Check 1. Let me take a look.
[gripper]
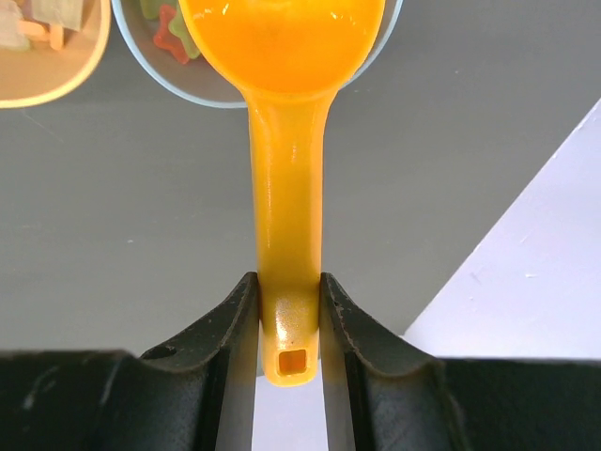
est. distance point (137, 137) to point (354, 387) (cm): 18
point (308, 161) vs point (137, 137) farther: point (137, 137)
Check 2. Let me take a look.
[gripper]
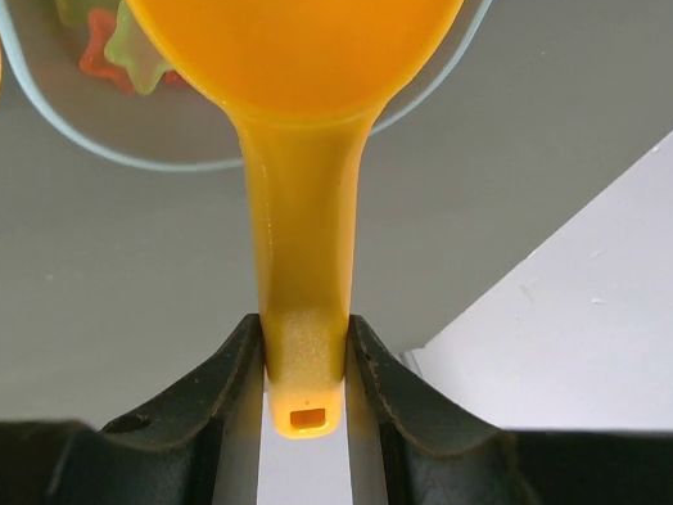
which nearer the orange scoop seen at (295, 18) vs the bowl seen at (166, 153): orange scoop
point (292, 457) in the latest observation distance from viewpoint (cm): 59
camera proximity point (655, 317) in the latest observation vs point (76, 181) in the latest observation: point (76, 181) in the latest observation
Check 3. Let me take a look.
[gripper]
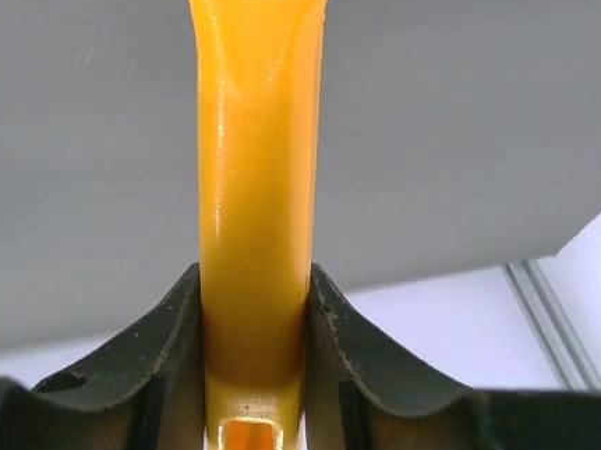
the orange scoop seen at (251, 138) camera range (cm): 9
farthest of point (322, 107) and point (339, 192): point (339, 192)
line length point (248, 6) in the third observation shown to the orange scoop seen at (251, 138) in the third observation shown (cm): 2
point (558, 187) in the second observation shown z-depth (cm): 34
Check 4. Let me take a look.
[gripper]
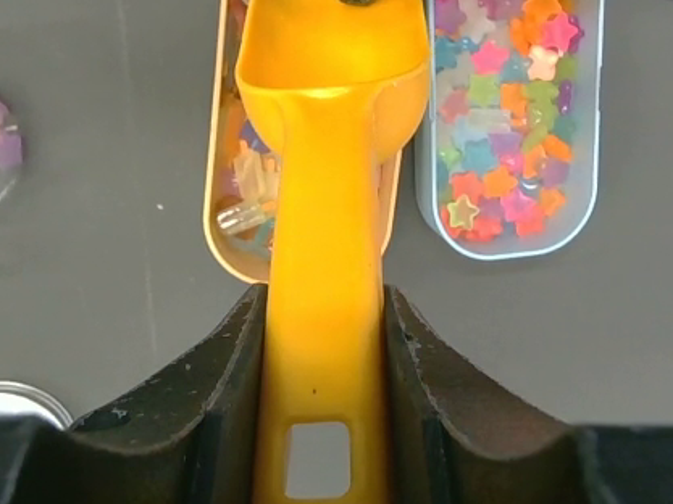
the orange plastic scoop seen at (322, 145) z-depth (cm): 15
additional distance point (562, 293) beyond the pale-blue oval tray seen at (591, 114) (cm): 7
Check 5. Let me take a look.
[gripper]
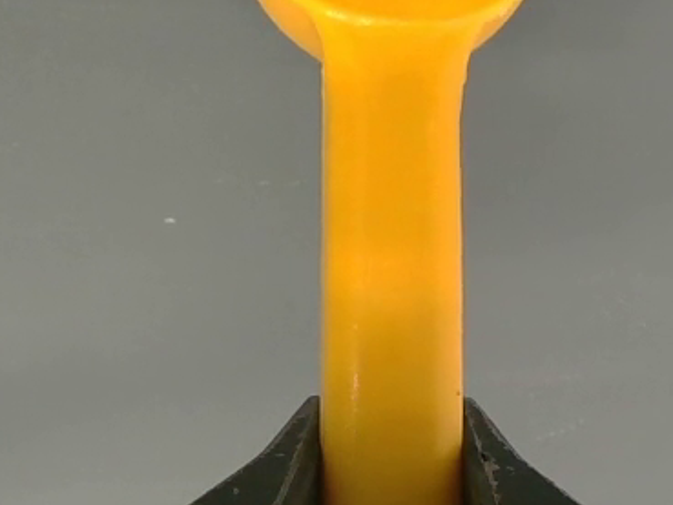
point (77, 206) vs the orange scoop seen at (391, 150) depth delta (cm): 14
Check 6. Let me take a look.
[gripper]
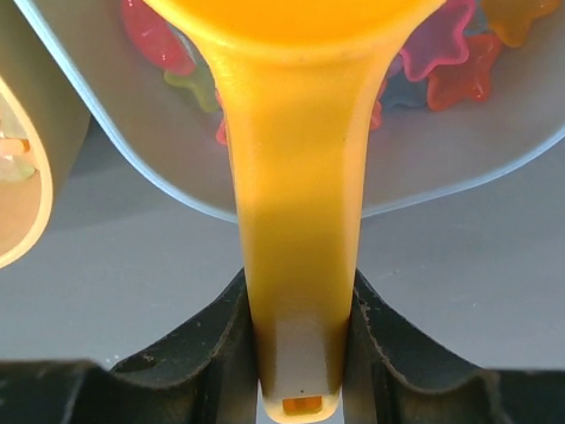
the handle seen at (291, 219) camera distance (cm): 9
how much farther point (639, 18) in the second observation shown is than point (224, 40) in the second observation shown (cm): 13
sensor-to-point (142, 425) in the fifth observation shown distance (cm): 32
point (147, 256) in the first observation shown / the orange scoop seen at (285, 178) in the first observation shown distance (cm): 19
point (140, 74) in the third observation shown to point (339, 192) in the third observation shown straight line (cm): 19
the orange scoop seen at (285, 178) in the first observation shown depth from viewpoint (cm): 11
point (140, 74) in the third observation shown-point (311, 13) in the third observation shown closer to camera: point (311, 13) in the third observation shown
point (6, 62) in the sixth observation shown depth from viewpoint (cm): 8
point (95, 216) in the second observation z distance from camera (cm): 20
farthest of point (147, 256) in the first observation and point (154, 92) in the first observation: point (147, 256) in the first observation
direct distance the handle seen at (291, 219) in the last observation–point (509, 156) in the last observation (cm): 5
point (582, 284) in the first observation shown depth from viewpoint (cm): 34
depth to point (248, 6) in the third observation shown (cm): 8
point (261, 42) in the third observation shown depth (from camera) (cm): 9
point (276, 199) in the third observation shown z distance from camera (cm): 10
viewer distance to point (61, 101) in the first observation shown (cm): 16
